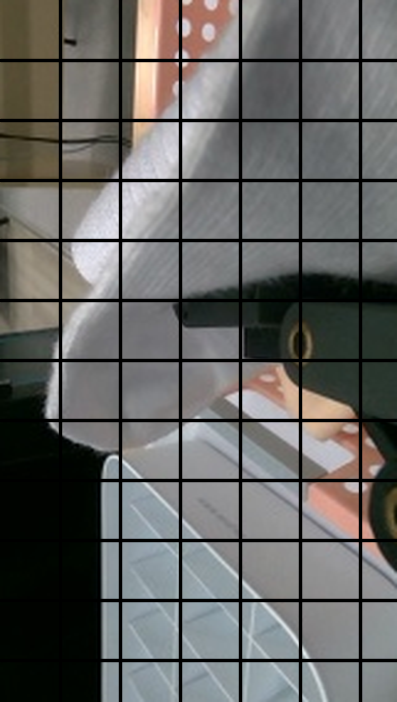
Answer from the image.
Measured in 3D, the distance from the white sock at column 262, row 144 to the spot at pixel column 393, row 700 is 32 centimeters.
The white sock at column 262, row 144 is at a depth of 6 centimeters.
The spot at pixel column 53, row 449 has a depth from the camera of 149 centimeters.
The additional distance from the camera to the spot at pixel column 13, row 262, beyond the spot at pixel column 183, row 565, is 274 centimeters.
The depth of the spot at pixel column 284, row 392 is 28 centimeters.
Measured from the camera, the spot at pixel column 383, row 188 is 7 centimeters away.
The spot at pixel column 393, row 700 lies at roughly 29 centimeters from the camera.
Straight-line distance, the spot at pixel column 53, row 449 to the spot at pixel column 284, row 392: 131 centimeters.
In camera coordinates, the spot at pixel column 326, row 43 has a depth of 6 centimeters.
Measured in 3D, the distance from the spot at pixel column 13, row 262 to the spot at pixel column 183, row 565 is 303 centimeters.
